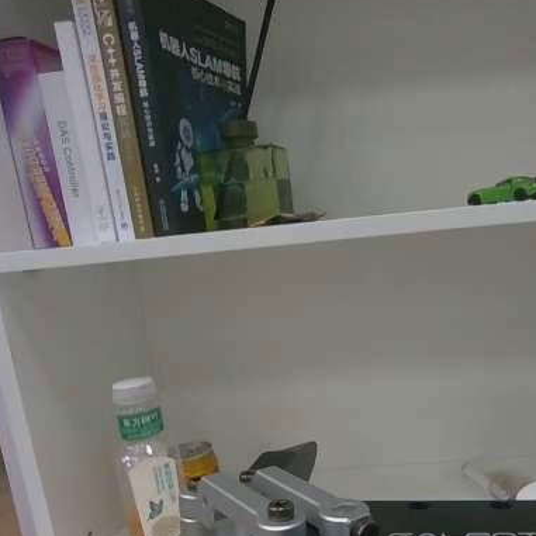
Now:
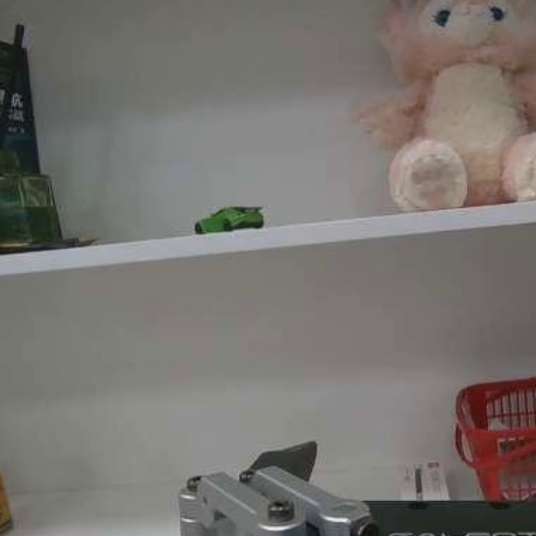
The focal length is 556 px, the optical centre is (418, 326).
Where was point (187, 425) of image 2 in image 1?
[383, 408]
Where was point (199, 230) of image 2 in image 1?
[475, 200]
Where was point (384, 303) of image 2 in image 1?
out of view
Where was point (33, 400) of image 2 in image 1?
[224, 382]
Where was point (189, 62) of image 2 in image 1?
[411, 35]
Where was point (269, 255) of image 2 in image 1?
[482, 233]
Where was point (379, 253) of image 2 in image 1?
out of view
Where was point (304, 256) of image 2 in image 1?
[518, 235]
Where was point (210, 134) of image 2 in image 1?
[428, 109]
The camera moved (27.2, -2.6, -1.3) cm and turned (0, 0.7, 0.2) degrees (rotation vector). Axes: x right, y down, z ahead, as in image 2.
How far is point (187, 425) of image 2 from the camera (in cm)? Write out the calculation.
Match in image 1: (383, 408)
Lens distortion: small
Corrected for the turn = (383, 408) rotated by (0, -0.7, -0.2) degrees = (376, 408)
Parallax in x = 376 - 187 = 189 px
Pixels from centre = 376 - 418 = -42 px
Depth = (focal length * move right - pixels from centre * move ahead) / parallax = (556 * 27.2 - (-42) * (-1.3)) / 189 = (15123.2 - 54.6) / 189 = 15068.6 / 189 = 79.7 cm
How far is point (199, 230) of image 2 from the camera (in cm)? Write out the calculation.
Match in image 1: (475, 200)
Lens distortion: small
Corrected for the turn = (475, 200) rotated by (0, -0.7, -0.2) degrees = (468, 200)
Parallax in x = 468 - 199 = 269 px
Pixels from centre = 468 - 418 = 50 px
Depth = (focal length * move right - pixels from centre * move ahead) / parallax = (556 * 27.2 - 50 * (-1.3)) / 269 = (15123.2 - (-65)) / 269 = 15188.2 / 269 = 56.5 cm
